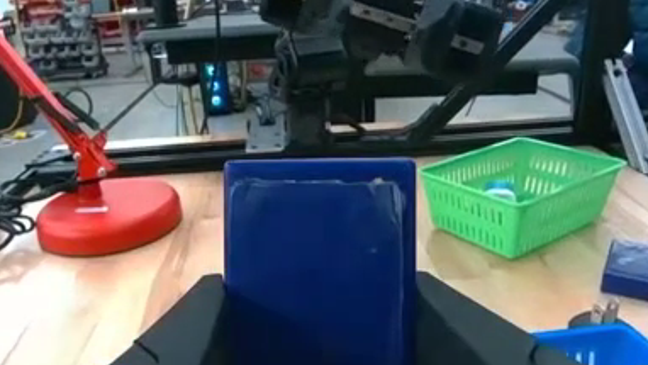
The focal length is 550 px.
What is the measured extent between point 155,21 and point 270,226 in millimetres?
1095

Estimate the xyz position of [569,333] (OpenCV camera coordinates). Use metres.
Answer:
(0.120, 0.075, 0.279)

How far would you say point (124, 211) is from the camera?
0.527 metres

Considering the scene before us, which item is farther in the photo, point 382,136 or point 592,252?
point 382,136

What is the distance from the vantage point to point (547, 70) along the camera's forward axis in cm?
96.6

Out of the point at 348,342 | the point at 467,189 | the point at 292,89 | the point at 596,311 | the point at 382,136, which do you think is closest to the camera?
the point at 348,342

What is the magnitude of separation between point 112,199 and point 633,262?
0.469 meters

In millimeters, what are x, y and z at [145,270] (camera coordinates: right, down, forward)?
(-157, 77, 467)

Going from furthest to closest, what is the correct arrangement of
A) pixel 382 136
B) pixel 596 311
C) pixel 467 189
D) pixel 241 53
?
pixel 241 53
pixel 382 136
pixel 467 189
pixel 596 311

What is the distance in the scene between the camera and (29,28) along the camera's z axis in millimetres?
4623

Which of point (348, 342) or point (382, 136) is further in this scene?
point (382, 136)

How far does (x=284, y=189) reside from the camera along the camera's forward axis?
0.096 m

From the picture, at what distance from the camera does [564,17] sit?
769mm

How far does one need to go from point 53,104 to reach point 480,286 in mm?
441

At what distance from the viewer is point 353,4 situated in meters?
0.438

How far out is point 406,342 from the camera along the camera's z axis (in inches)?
3.70

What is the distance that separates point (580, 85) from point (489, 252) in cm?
34.8

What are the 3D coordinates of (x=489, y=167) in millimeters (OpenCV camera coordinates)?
(165, -15, 571)

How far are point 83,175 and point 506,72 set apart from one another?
0.722m

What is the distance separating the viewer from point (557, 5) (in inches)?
26.65

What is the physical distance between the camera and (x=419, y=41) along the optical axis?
435 mm

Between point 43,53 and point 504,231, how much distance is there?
16.933 feet
